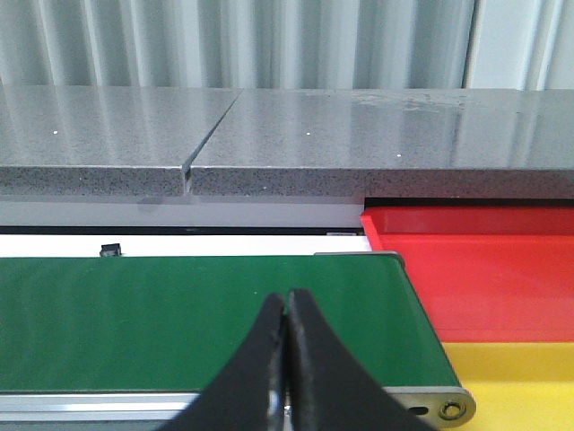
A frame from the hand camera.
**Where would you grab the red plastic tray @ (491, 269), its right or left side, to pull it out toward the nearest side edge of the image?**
Right.

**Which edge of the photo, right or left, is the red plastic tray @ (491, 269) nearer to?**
Right.

